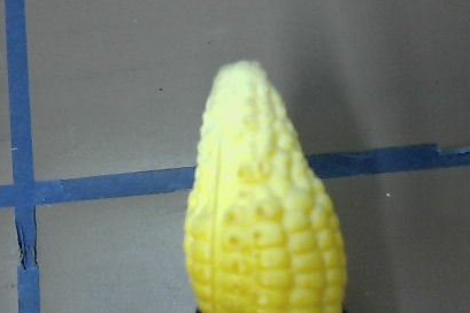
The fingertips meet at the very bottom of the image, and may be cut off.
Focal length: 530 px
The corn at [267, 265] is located 42 mm from the end effector's fingertips.
